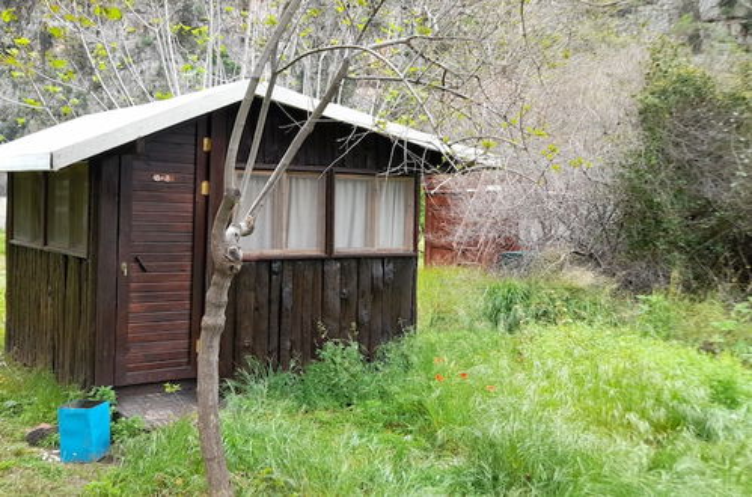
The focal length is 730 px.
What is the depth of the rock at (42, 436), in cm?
521.5
